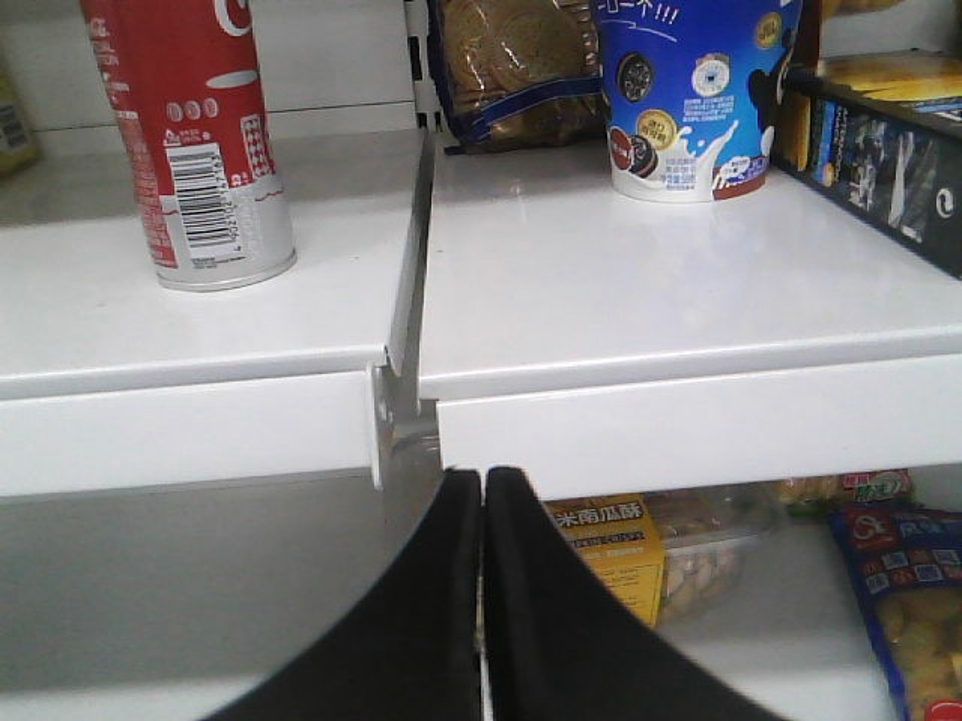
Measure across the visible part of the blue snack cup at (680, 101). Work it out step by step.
Actual span ≈ 7.0 cm
Edge pixels: (605, 101), (779, 101)
Apparent span = 779 - 605 = 174 px
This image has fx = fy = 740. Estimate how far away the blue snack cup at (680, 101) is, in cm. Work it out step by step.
Depth = focal length · actual span / apparent span = 740 · 7.0 / 174 = 29.8 cm
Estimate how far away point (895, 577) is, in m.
0.469
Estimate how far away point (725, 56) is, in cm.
28.6
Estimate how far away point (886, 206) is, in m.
0.258
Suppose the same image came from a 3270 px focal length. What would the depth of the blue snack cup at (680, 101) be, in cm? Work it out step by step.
Depth = focal length · actual span / apparent span = 3270 · 7.0 / 174 = 131.6 cm
